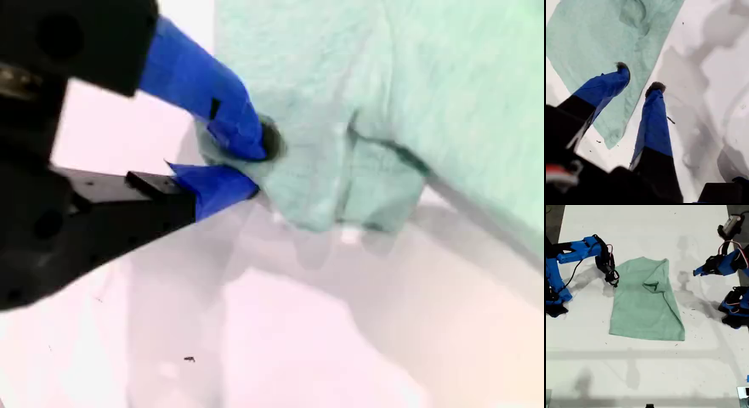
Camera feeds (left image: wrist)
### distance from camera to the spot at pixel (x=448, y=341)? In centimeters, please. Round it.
8 cm

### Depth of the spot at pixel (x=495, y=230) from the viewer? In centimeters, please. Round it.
8 cm

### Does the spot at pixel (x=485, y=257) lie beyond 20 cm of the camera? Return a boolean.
false

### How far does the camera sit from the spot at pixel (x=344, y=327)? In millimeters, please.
100 mm

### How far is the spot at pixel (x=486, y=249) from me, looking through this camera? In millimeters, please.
79 mm

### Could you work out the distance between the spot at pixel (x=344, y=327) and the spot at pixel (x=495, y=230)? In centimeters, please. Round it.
5 cm

